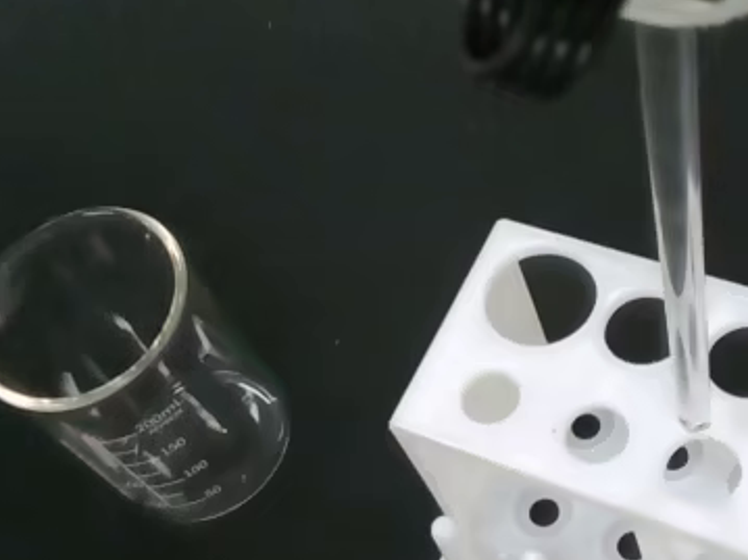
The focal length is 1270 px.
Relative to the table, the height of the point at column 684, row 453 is 8.3 cm.
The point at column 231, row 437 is 3.6 cm above the table.
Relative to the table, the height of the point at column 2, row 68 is 0.0 cm.
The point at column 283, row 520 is 0.0 cm above the table.
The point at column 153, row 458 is 5.3 cm above the table.
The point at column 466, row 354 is 8.9 cm above the table.
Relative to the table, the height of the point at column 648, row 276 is 9.0 cm.
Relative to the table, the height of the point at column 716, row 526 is 8.9 cm.
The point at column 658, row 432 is 8.9 cm above the table.
